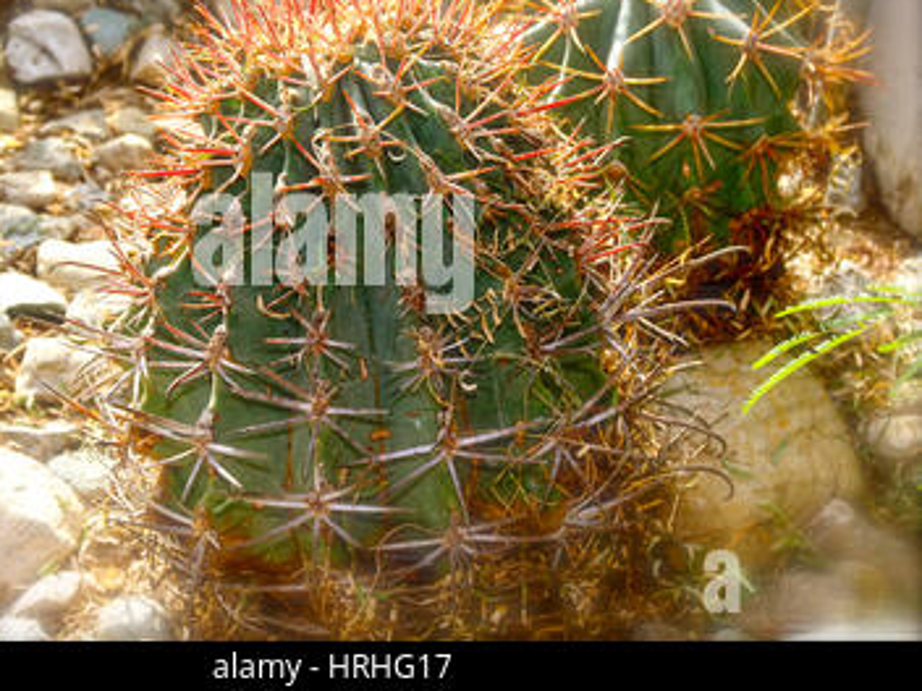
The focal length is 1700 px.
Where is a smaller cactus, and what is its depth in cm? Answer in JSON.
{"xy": [687, 43], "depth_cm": 101.0}
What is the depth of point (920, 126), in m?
1.227
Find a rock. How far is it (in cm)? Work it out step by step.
Position in the image: (760, 454)
Opposite edges: (750, 341), (768, 556)
Size in pixels = sqrt((768 - 750)^2 + (556 - 341)^2) = 216 px
Actual size ≈ 13.0 cm
Depth = focal length * actual size / size in pixels = 1700 * 13.0 / 216 = 102.3 cm
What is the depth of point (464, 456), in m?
0.823
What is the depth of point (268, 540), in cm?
84.4
